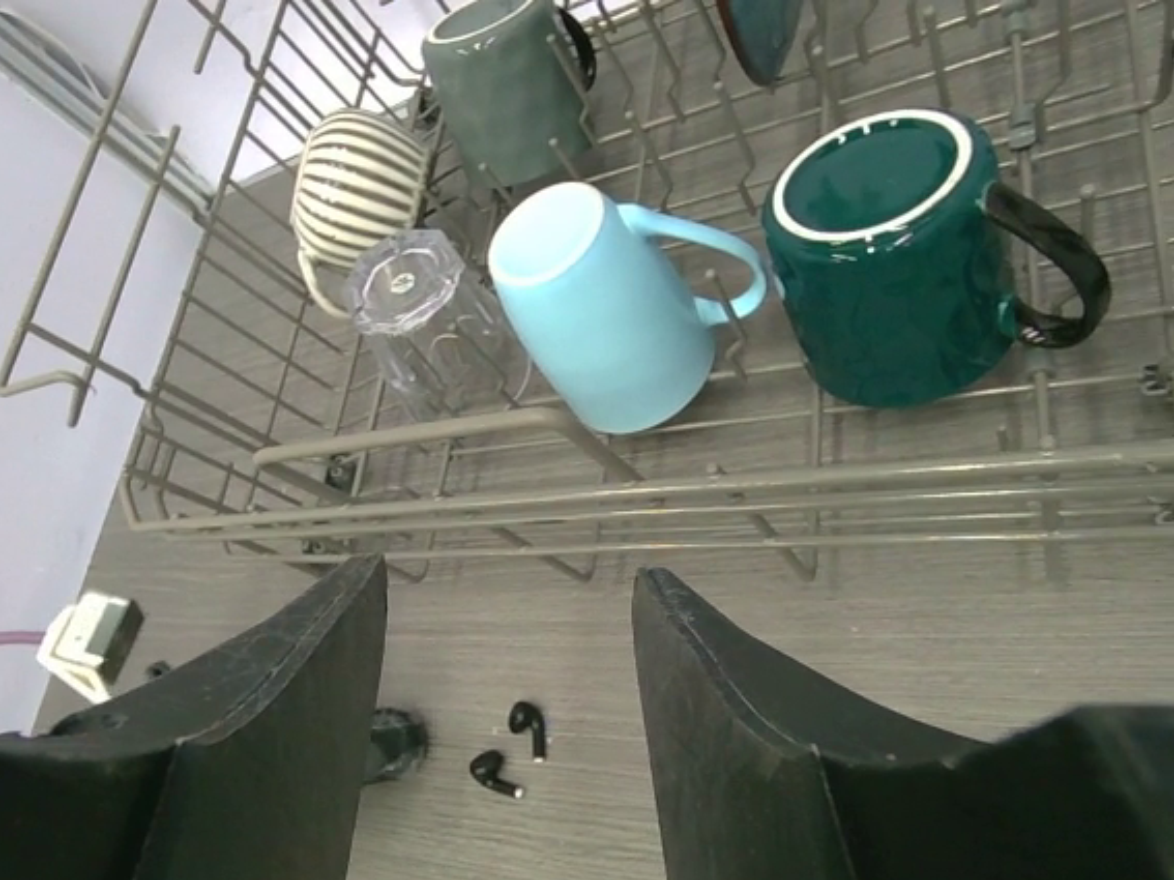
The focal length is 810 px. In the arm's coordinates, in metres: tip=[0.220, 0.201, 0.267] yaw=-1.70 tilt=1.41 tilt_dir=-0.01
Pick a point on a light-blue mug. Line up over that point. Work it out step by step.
Light-blue mug: at (603, 311)
Going straight down, the gripper lands at: (852, 782)
Offset right in the picture ≈ -0.040 m
Offset up in the picture ≈ 0.178 m
Picture right, in the arm's axes = (cos(yaw), sin(yaw)) = (cos(-1.70), sin(-1.70)) = (-0.129, -0.992)
Picture up, in the arm's axes = (-sin(yaw), cos(yaw)) = (0.992, -0.129)
Move = offset right × picture right + offset up × picture up = -0.040 × (-0.129, -0.992) + 0.178 × (0.992, -0.129) = (0.182, 0.017) m
Goal = tip + move = (0.220, 0.201) + (0.182, 0.017) = (0.402, 0.218) m
Length of the move = √(0.182² + 0.017²) = 0.183 m
Lined up before moving (within 0.02 m)? 0.183 ≥ 0.02, so no
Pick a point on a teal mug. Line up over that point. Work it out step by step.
Teal mug: at (502, 56)
Going straight down, the gripper lands at: (852, 782)
Offset right in the picture ≈ -0.086 m
Offset up in the picture ≈ 0.374 m
Picture right, in the arm's axes = (cos(yaw), sin(yaw)) = (cos(-1.70), sin(-1.70)) = (-0.129, -0.992)
Picture up, in the arm's axes = (-sin(yaw), cos(yaw)) = (0.992, -0.129)
Move = offset right × picture right + offset up × picture up = -0.086 × (-0.129, -0.992) + 0.374 × (0.992, -0.129) = (0.382, 0.037) m
Goal = tip + move = (0.220, 0.201) + (0.382, 0.037) = (0.602, 0.238) m
Length of the move = √(0.382² + 0.037²) = 0.384 m
Lined up before moving (within 0.02 m)? 0.384 ≥ 0.02, so no
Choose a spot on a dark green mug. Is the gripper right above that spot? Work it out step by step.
Dark green mug: at (887, 222)
Going straight down, the gripper lands at: (852, 782)
Offset right in the picture ≈ 0.073 m
Offset up in the picture ≈ 0.161 m
Picture right, in the arm's axes = (cos(yaw), sin(yaw)) = (cos(-1.70), sin(-1.70)) = (-0.129, -0.992)
Picture up, in the arm's axes = (-sin(yaw), cos(yaw)) = (0.992, -0.129)
Move = offset right × picture right + offset up × picture up = 0.073 × (-0.129, -0.992) + 0.161 × (0.992, -0.129) = (0.150, -0.093) m
Goal = tip + move = (0.220, 0.201) + (0.150, -0.093) = (0.370, 0.108) m
Length of the move = √(0.150² + (-0.093)²) = 0.176 m
Lined up (within 0.02 m)? 0.176 ≥ 0.02, so no
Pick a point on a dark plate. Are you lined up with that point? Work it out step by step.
Dark plate: at (758, 40)
Going straight down, the gripper lands at: (852, 782)
Offset right in the picture ≈ 0.042 m (as if seen from straight overhead; perspective puts the point's pixel left of the landing spot)
Offset up in the picture ≈ 0.320 m
Picture right, in the arm's axes = (cos(yaw), sin(yaw)) = (cos(-1.70), sin(-1.70)) = (-0.129, -0.992)
Picture up, in the arm's axes = (-sin(yaw), cos(yaw)) = (0.992, -0.129)
Move = offset right × picture right + offset up × picture up = 0.042 × (-0.129, -0.992) + 0.320 × (0.992, -0.129) = (0.312, -0.083) m
Goal = tip + move = (0.220, 0.201) + (0.312, -0.083) = (0.532, 0.118) m
Length of the move = √(0.312² + (-0.083)²) = 0.323 m
Lined up (within 0.02 m)? 0.323 ≥ 0.02, so no
